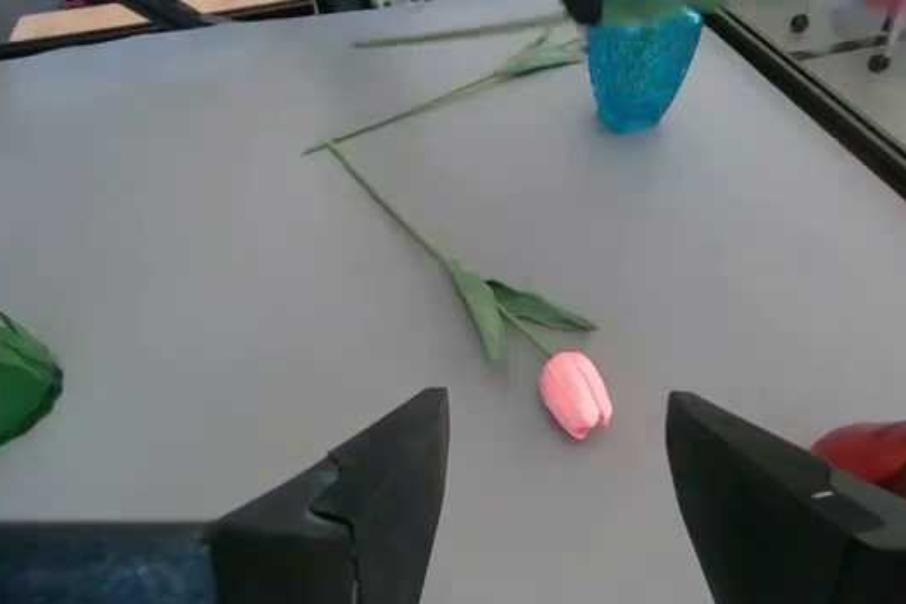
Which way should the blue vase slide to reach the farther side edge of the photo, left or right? left
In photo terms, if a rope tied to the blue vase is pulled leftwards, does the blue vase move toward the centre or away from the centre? toward the centre
